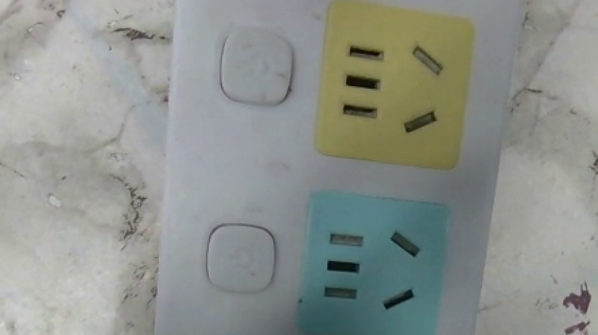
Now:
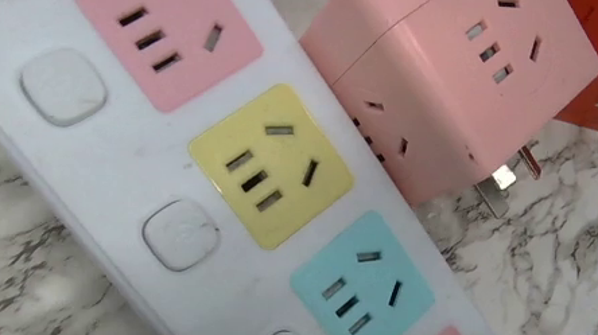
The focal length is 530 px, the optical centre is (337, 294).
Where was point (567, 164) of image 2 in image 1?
out of view
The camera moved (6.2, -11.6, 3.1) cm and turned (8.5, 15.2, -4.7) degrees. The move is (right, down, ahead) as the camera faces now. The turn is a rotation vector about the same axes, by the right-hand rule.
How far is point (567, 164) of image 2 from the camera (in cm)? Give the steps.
In image 1: out of view, so can't triangulate
Estimated depth ≈ 22.3 cm
